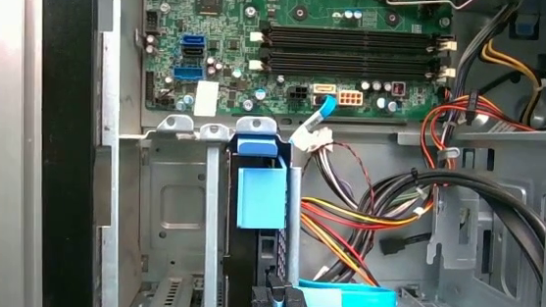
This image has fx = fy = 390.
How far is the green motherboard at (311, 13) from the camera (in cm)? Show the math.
Physical size ~ 24.3 cm
Opposite edges: (146, 9), (450, 18)
Size in pixels = sqrt((450 - 146)**2 + (18 - 9)**2) = 304 px
Depth = focal length * physical size / size in pixels = 390 * 24.3 / 304 = 31.2 cm
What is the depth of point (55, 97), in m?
0.144
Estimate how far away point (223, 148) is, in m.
0.172
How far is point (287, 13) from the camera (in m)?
0.305
